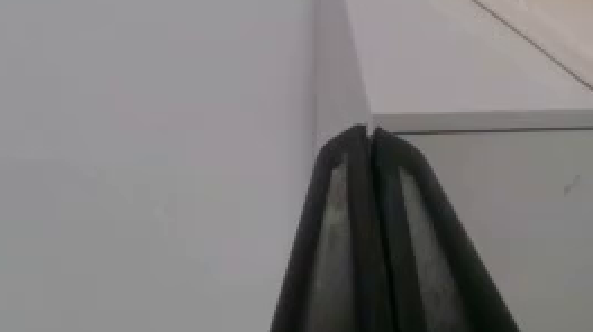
At what distance from the camera does the spot at pixel (245, 238) appear, in centimetres? Answer in JSON.
=> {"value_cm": 77.9}
At what distance from the camera does the spot at pixel (369, 41) appear, in centimetres? Answer in JSON.
=> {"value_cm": 37.7}
At what distance from the camera does the spot at pixel (412, 75) appear, in centimetres? Answer in JSON.
=> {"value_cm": 35.1}
At what distance from the camera does the spot at pixel (99, 223) appear, in centimetres? Answer in JSON.
=> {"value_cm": 75.5}
At what distance from the camera does the spot at pixel (535, 59) appear, in centimetres? Answer in JSON.
=> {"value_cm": 36.3}
At what distance from the camera does the spot at pixel (165, 153) appear, in centimetres? Answer in JSON.
=> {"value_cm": 70.7}
What's the depth to the spot at pixel (248, 187), in centimetres? Answer in JSON.
=> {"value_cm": 73.7}
